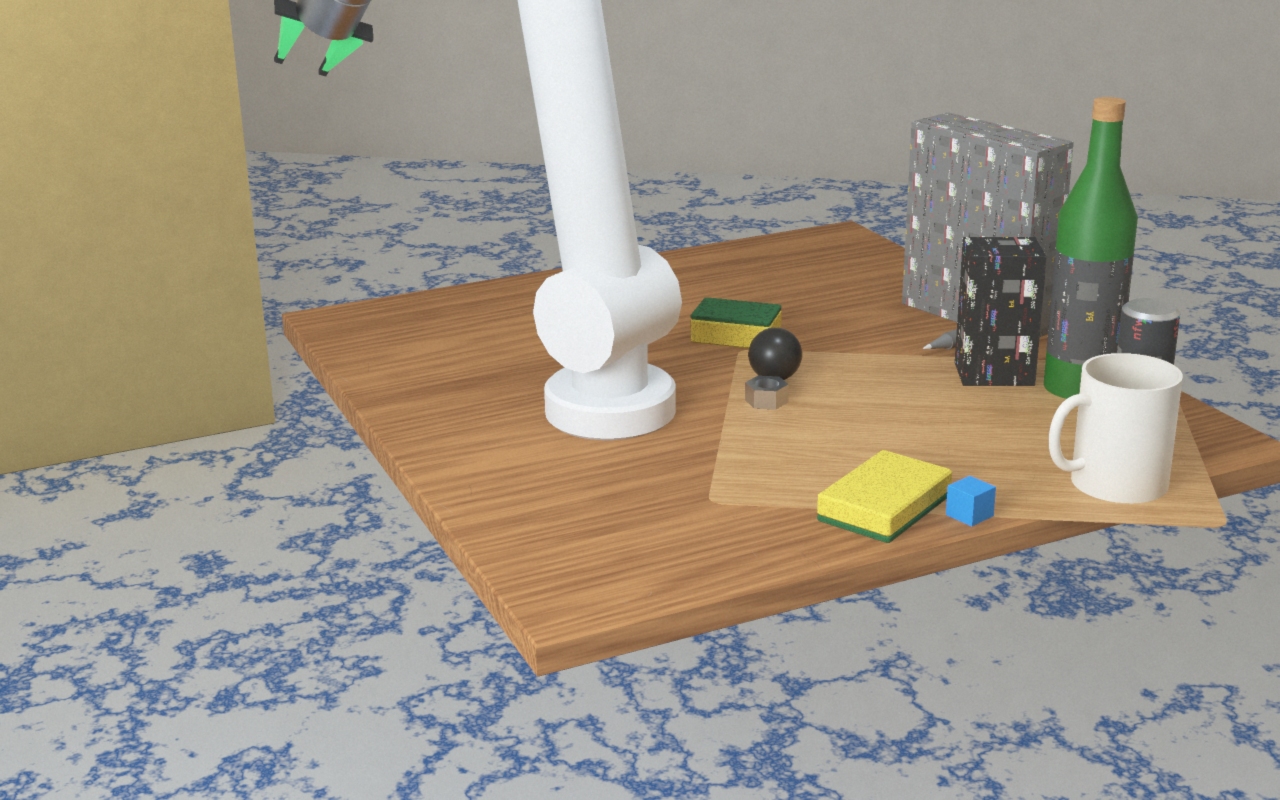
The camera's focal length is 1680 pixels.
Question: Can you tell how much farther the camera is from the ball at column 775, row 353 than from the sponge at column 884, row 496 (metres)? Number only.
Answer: 0.27

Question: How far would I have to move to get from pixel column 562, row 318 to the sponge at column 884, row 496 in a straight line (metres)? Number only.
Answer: 0.37

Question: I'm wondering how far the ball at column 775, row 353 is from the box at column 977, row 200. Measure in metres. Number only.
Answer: 0.31

